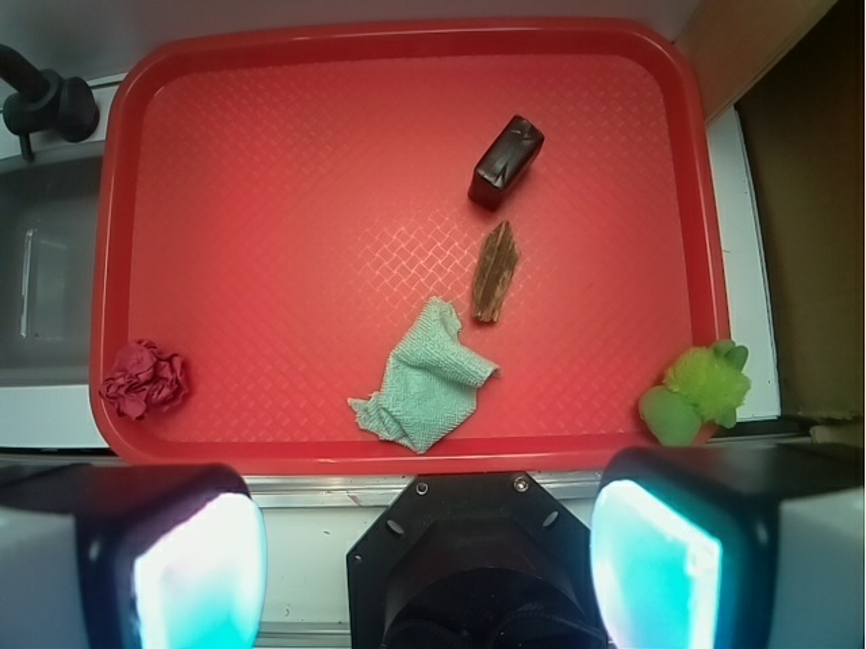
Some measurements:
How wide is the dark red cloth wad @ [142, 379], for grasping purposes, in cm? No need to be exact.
5
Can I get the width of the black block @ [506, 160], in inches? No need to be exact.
1
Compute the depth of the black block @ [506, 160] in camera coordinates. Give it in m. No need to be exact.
0.26
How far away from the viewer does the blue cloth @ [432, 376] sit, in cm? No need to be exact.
27
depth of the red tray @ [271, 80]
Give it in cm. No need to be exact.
31
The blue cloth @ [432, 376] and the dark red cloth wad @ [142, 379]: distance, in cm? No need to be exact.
18
